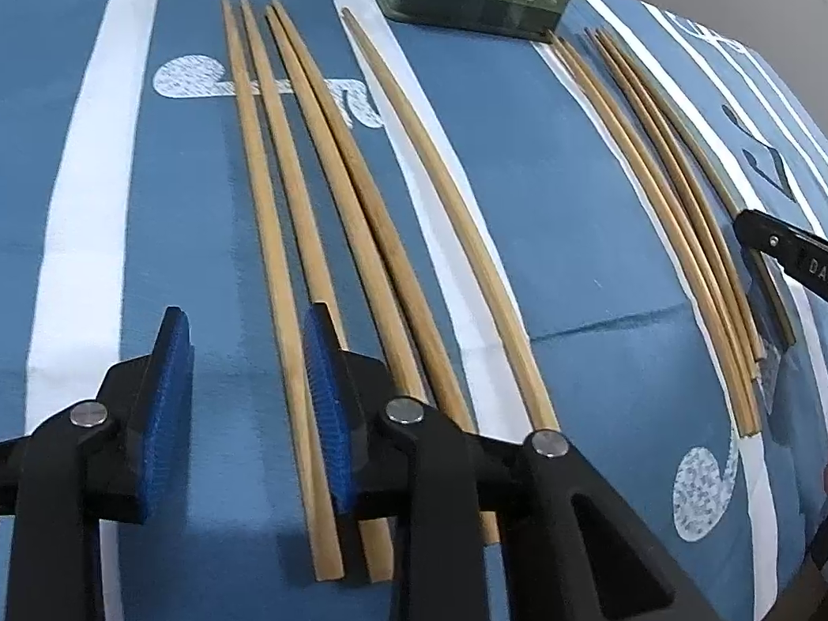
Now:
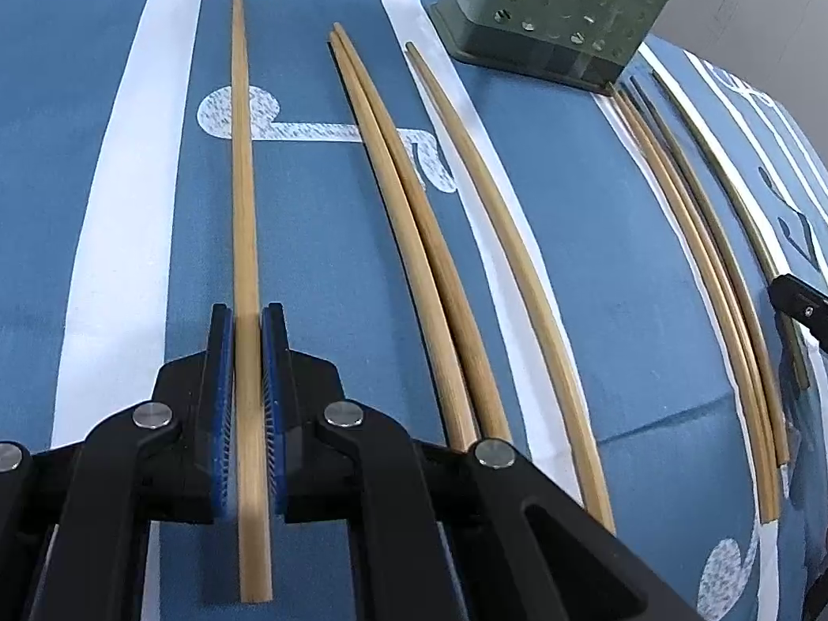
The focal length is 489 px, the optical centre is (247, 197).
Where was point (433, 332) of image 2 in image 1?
[359, 245]
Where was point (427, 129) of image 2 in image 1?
[358, 77]
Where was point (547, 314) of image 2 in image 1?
[472, 227]
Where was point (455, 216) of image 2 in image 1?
[381, 147]
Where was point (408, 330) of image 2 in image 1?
[334, 239]
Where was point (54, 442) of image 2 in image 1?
[33, 341]
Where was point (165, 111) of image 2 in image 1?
[126, 81]
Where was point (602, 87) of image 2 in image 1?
[541, 35]
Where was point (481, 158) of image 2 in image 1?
[407, 99]
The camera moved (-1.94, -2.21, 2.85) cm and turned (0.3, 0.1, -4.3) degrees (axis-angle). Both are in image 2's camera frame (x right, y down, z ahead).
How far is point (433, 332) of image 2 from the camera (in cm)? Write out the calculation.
Match in image 1: (359, 245)
Lens distortion: too large to triangulate
Estimated depth: about 13.2 cm
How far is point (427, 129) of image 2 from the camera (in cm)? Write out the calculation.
Match in image 1: (358, 77)
Lens distortion: too large to triangulate
Estimated depth: about 19.4 cm
